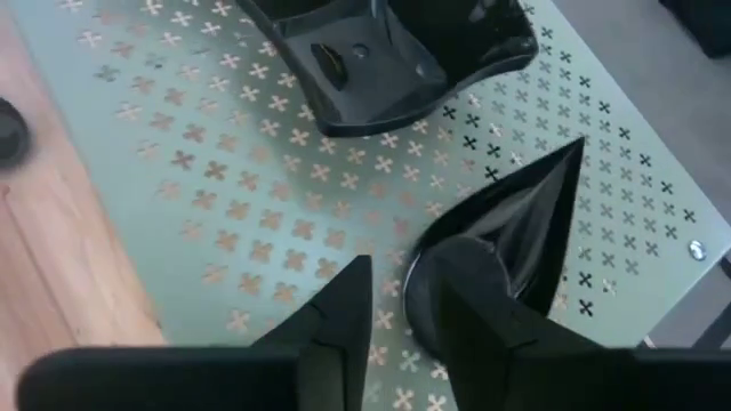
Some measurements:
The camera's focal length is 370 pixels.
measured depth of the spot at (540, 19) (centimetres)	19.2
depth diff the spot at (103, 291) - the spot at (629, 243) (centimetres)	8.0
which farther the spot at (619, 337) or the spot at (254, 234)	spot at (619, 337)
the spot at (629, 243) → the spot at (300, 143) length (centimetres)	14.5
